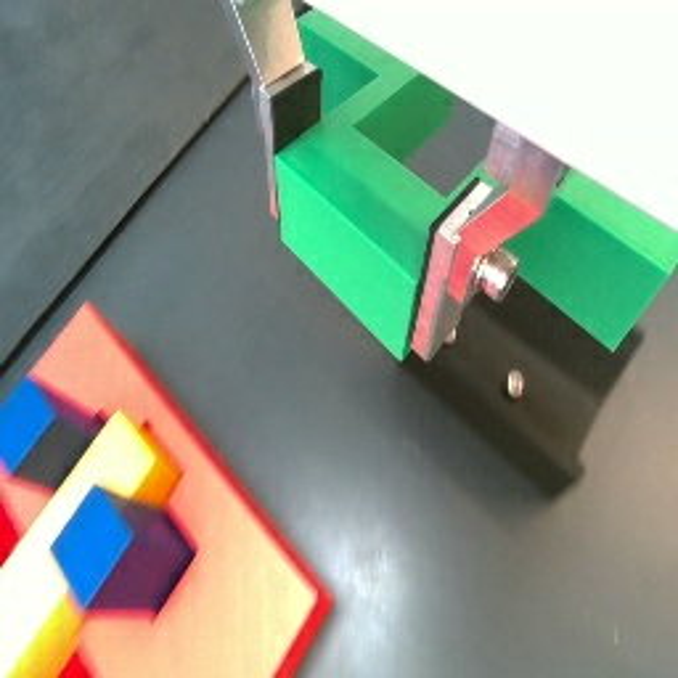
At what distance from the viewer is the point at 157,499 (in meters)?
0.234

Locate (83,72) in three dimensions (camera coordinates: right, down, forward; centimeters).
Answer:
(-22.0, -17.9, 36.5)

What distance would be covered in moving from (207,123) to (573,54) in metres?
0.423

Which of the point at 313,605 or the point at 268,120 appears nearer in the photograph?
the point at 268,120

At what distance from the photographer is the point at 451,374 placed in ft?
0.804

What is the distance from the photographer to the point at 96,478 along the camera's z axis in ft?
0.730

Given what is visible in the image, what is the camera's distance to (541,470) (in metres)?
0.239

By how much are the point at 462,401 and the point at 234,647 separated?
165mm

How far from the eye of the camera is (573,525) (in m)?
0.247

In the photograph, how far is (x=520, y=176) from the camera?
0.312 ft

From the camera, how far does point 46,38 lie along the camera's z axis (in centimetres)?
35.0

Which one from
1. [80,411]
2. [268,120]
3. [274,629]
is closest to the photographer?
[268,120]

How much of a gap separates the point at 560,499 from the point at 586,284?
0.146 metres

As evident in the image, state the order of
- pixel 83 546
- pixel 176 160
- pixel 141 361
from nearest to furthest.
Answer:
1. pixel 83 546
2. pixel 141 361
3. pixel 176 160

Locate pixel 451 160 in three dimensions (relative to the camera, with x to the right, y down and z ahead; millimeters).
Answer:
(103, -117, 354)

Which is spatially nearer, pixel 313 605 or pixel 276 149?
pixel 276 149

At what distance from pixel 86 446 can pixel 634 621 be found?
313mm

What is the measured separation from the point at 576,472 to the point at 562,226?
161 millimetres

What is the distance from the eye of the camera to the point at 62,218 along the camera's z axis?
36.8cm

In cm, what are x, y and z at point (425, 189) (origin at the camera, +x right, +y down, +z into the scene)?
(3.2, -3.9, 14.0)

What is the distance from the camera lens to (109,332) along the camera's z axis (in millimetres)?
292

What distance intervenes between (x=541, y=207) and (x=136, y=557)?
190 millimetres

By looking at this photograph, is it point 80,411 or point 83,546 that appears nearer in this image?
point 83,546
